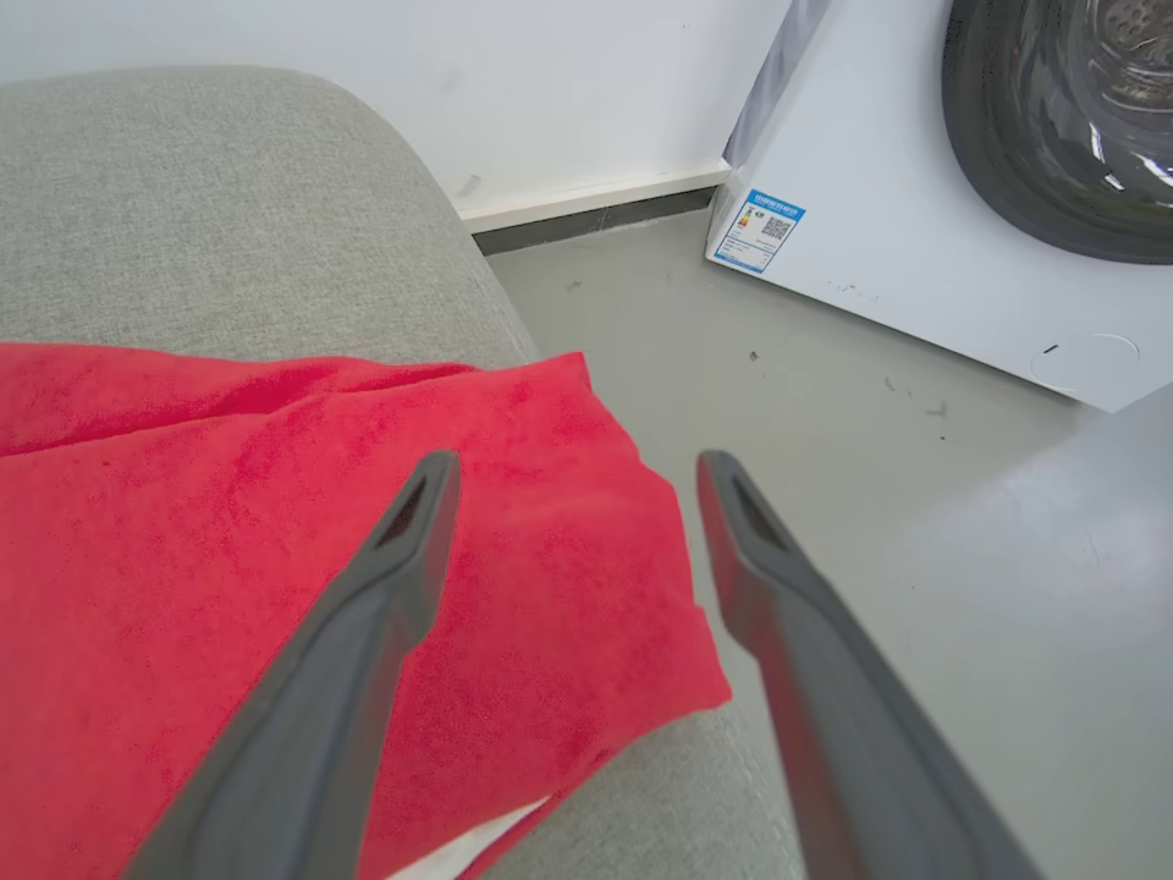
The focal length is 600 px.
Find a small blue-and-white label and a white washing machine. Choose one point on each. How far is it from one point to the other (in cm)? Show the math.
Small blue-and-white label: pixel (758, 231), depth ≈ 76.7 cm
White washing machine: pixel (890, 281), depth ≈ 79.3 cm
Gap in the image plane ≈ 19.6 cm
Depth gap = 79.3 − 76.7 = 2.6 cm
Total distance = √(gap in the image plane² + depth gap²) = √(19.6² + 2.6²) = 19.8 cm
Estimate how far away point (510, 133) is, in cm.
62.7
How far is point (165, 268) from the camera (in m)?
0.22
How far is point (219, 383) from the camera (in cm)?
18.0
